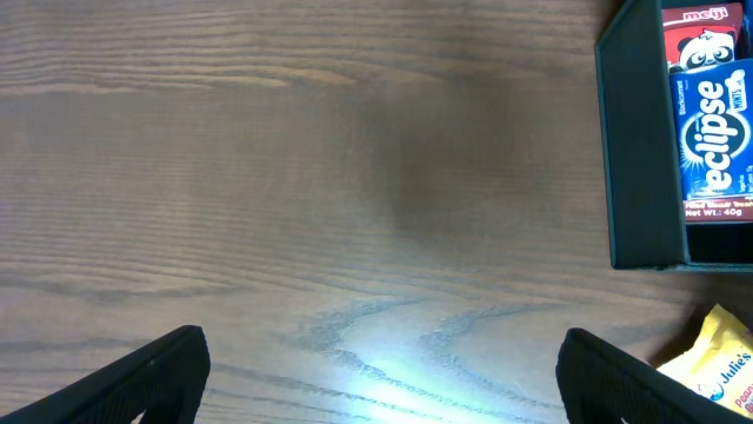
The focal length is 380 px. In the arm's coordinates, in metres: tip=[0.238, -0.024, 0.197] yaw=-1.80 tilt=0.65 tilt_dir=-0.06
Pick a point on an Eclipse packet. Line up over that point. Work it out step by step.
Eclipse packet: pixel (712, 88)
Spot straight below the gripper: (411, 304)
Error right in the image ≈ 0.176 m
Error up in the image ≈ 0.124 m
Image right, in the arm's axes = (cos(yaw), sin(yaw)) = (cos(-1.80), sin(-1.80)) = (-0.227, -0.974)
Image up, in the arm's axes = (-sin(yaw), cos(yaw)) = (0.974, -0.227)
Move = error right * image right + error up * image up = 0.176 * (-0.227, -0.974) + 0.124 * (0.974, -0.227) = (0.081, -0.200) m
Goal = tip + move = (0.238, -0.024) + (0.081, -0.200) = (0.319, -0.224) m
Distance to move = sqrt(0.081^2 + (-0.200)^2) = 0.216 m
Lined up to begin with (within 0.02 m)? 0.216 >= 0.02, so no
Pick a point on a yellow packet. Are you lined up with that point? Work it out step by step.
Yellow packet: pixel (712, 369)
Spot straight below the gripper: (411, 304)
Error right in the image ≈ 0.196 m
Error up in the image ≈ -0.039 m
Image right, in the arm's axes = (cos(yaw), sin(yaw)) = (cos(-1.80), sin(-1.80)) = (-0.227, -0.974)
Image up, in the arm's axes = (-sin(yaw), cos(yaw)) = (0.974, -0.227)
Move = error right * image right + error up * image up = 0.196 * (-0.227, -0.974) + (-0.039) * (0.974, -0.227) = (-0.082, -0.182) m
Goal = tip + move = (0.238, -0.024) + (-0.082, -0.182) = (0.156, -0.206) m
Distance to move = sqrt((-0.082)^2 + (-0.182)^2) = 0.200 m
Lined up (within 0.02 m)? 0.200 >= 0.02, so no
